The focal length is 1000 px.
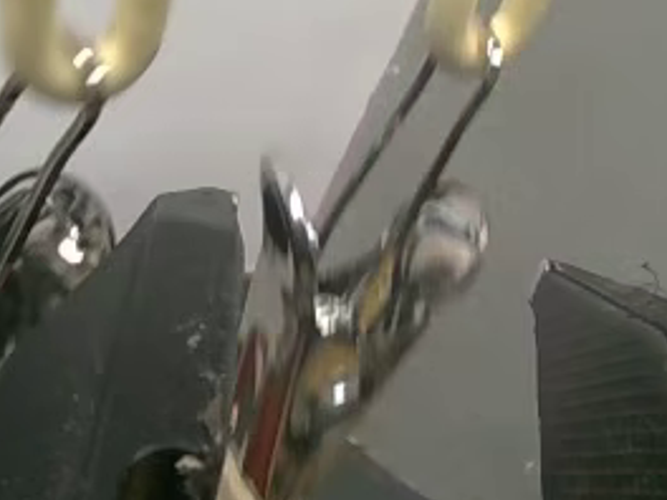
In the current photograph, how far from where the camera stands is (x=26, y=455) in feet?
0.211

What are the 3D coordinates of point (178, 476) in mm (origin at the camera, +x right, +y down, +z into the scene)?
(-10, 15, 66)

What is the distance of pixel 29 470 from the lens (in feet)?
0.207

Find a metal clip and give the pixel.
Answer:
(319, 367)

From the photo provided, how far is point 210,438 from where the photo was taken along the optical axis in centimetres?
6.8

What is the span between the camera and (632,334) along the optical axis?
0.281ft

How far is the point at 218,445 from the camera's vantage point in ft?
0.225

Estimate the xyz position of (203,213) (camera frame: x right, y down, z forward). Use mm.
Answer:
(-12, -3, 94)

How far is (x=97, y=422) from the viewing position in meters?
0.067

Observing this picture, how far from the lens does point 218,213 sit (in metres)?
0.095

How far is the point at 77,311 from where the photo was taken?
77 mm
